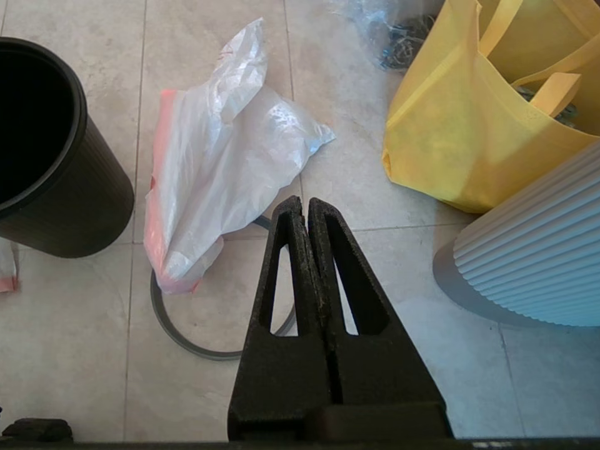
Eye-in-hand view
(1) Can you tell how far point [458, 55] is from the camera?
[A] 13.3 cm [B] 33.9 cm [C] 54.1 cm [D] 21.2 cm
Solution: [C] 54.1 cm
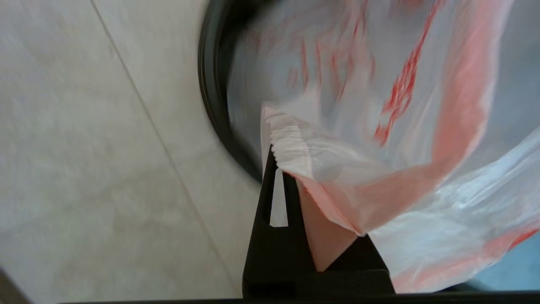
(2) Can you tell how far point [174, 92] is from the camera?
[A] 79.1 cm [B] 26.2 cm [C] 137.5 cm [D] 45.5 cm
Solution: [D] 45.5 cm
